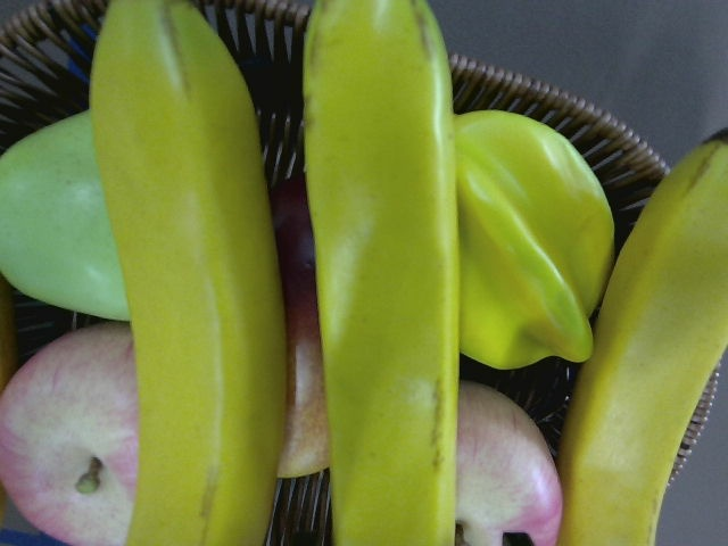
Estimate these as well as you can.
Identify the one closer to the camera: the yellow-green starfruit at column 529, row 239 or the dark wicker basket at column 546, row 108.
The yellow-green starfruit.
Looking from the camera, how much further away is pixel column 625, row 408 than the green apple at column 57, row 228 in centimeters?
Around 2.6 cm.
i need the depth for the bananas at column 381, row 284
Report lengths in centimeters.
Around 12.8 cm.
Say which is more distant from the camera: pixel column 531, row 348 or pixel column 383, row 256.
Pixel column 531, row 348.
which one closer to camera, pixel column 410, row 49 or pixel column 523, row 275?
Pixel column 410, row 49.
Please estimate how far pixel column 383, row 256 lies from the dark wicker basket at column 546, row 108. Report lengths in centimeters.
Around 8.5 cm.
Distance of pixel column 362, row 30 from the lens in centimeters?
Around 10.7 cm.
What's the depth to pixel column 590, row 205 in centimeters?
Around 17.1 cm.
